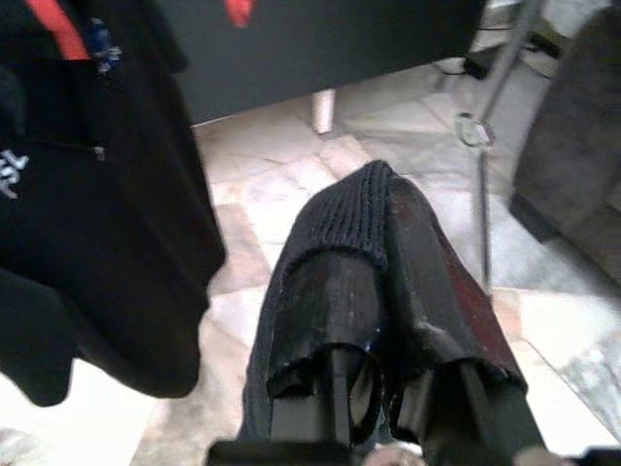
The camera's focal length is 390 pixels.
Okay, how far behind pixel (x=109, y=150) does pixel (x=519, y=305) sit (cm)?
Answer: 44 cm.
How far does the camera sit from pixel (x=86, y=320) (cm)?
Answer: 40 cm.
Does pixel (x=571, y=116) or pixel (x=8, y=183) sit farther from the camera?
Answer: Pixel (x=571, y=116).
